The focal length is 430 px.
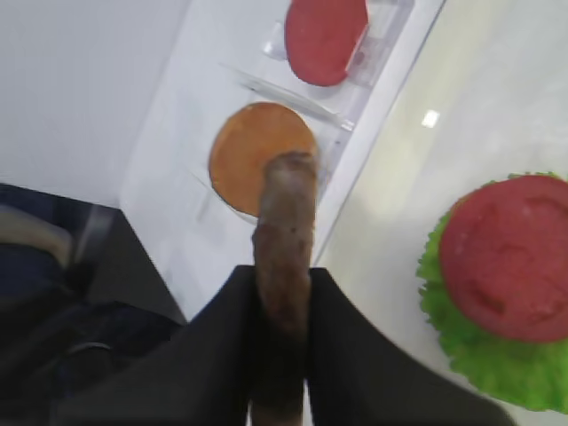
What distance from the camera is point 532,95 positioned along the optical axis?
0.259 meters

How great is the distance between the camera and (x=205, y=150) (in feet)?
1.858

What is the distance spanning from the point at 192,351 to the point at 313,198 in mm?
52

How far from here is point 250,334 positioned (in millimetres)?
100

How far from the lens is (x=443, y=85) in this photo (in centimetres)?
30.7

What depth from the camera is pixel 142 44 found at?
0.684 metres

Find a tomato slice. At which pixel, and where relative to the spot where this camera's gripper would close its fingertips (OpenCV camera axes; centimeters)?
(510, 257), offset (11.3, 0.4, 9.7)

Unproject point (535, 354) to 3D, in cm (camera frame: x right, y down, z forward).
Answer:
(11.9, 7.4, 20.9)

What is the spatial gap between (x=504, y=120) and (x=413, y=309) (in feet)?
0.436

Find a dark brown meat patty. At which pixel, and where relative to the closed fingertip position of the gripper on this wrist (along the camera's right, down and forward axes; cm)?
(284, 217), offset (0.0, -2.1, -1.7)

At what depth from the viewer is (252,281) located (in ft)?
0.346

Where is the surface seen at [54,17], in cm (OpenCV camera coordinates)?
(-32.2, -25.3, 60.7)

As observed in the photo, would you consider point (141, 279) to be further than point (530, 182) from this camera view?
Yes

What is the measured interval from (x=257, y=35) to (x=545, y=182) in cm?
39.9

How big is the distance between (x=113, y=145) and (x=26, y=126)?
0.407 ft

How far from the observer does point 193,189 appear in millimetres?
571

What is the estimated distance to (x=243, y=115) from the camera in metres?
0.340

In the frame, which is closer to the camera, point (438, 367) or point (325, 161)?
point (438, 367)

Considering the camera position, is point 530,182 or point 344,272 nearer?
point 530,182
